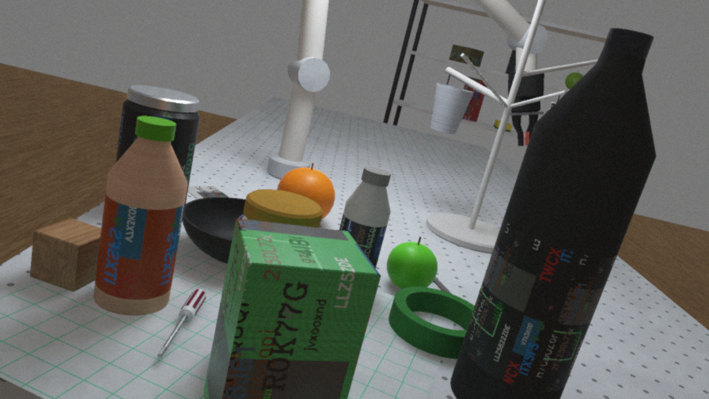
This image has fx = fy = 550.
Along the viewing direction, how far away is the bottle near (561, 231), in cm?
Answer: 39cm
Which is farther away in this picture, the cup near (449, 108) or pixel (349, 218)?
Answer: The cup near (449, 108)
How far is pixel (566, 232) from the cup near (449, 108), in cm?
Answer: 57cm
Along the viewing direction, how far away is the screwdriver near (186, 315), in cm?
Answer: 46cm
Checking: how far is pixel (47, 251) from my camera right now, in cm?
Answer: 47cm
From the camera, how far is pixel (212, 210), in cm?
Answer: 66cm
